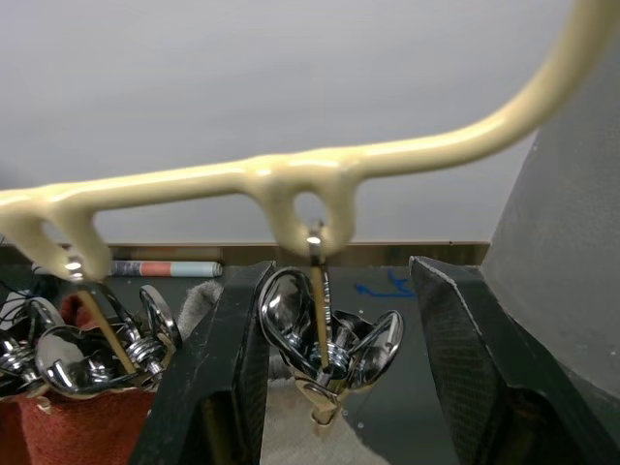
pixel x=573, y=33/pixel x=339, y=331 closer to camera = pixel x=573, y=33
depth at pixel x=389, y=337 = 9 cm
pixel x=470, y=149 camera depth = 7 cm
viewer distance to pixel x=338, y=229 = 8 cm
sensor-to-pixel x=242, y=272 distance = 8 cm
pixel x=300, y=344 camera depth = 9 cm
